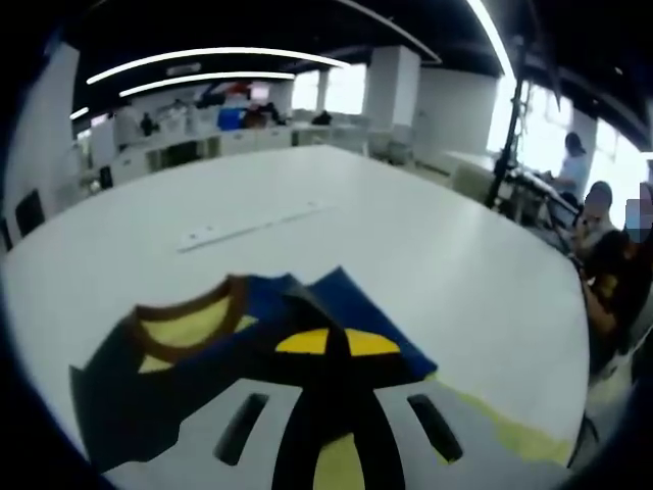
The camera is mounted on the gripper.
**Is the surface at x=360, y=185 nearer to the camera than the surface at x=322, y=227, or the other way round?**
surface at x=322, y=227

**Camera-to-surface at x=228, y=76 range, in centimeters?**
410.2

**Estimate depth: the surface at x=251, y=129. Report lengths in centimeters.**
189.2

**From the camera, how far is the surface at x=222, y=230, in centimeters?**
31.5

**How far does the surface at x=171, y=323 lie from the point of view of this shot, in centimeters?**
15.9

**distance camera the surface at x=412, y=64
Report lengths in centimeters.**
300.1

